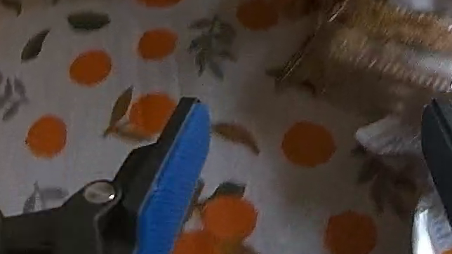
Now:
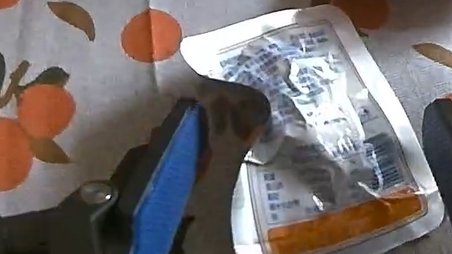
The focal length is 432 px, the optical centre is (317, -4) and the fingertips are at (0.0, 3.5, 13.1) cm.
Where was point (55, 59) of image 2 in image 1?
[227, 175]
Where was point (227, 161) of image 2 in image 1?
[390, 233]
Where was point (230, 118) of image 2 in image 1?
[388, 201]
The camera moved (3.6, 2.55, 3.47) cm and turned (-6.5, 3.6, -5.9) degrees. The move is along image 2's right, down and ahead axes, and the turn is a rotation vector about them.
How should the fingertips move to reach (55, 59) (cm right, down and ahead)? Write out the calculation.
In image 1: (227, 175)
Lens distortion: too large to triangulate
Estimated depth ~ 12.2 cm
Right of the camera ~ -8.6 cm
Down from the camera ~ 2.1 cm
Offset = (right, down, depth) - fingertips = (-8.6, 2.1, 12.2) - (0.0, 3.5, 13.1) = (-8.6, -1.4, -0.9) cm
If I closed now, would that point be between the fingertips? no
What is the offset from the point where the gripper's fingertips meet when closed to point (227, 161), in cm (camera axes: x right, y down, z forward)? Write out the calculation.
In image 1: (390, 233)
Lens distortion: too large to triangulate
Estimated depth ~ 11.8 cm
Right of the camera ~ -2.7 cm
Down from the camera ~ 4.8 cm
Offset = (right, down, depth) - fingertips = (-2.7, 4.8, 11.8) - (0.0, 3.5, 13.1) = (-2.7, 1.3, -1.3) cm
If I closed now, would that point be between the fingertips? maybe
